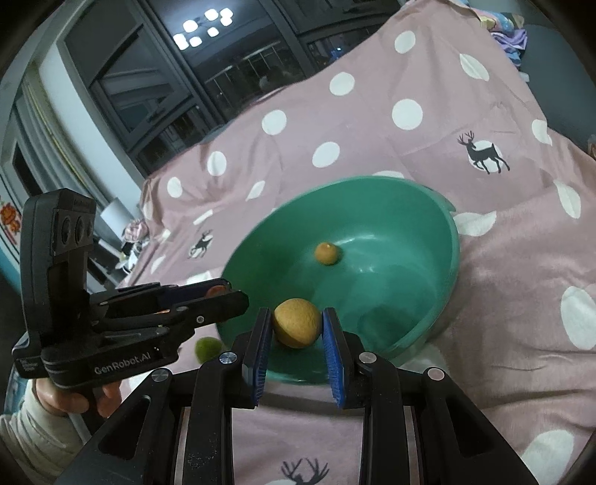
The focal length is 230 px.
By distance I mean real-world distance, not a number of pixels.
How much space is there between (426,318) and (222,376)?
0.097 metres

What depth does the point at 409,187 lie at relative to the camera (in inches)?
7.13

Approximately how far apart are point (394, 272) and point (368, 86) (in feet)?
1.440

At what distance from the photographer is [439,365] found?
0.136 meters

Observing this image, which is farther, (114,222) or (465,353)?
(114,222)

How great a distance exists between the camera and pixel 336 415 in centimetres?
12.8

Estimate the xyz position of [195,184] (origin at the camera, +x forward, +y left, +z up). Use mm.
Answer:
(641, 312, 218)

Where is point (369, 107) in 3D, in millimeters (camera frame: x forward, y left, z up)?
(409, -161, 322)

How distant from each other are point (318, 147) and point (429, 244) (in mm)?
395

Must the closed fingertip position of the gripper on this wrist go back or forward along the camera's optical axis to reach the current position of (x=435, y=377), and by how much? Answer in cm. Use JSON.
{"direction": "back", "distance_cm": 6.8}

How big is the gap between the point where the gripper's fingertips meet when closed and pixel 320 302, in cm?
11.2

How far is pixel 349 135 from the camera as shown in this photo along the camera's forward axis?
44.6cm

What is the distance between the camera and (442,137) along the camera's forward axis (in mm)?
324

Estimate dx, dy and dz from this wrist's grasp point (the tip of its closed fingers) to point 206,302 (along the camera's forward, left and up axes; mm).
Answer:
(7, 58, 6)

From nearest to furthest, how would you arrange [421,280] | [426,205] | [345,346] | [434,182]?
1. [345,346]
2. [426,205]
3. [421,280]
4. [434,182]

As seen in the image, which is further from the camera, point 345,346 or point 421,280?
point 421,280

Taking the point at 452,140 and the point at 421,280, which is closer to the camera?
the point at 421,280

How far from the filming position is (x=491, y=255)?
0.557 ft

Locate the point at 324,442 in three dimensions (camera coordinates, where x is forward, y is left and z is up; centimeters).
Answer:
(12.3, -2.0, -13.3)

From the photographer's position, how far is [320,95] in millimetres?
464

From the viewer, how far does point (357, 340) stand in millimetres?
92

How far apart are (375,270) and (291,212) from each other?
0.115m

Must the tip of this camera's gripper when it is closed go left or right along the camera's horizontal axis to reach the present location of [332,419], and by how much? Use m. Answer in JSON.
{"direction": "right", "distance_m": 0.024}

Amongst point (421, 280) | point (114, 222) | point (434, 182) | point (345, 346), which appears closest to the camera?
point (345, 346)

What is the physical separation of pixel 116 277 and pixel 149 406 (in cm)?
174.9

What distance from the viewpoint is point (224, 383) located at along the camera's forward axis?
0.217 ft

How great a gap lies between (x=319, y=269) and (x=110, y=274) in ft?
5.484
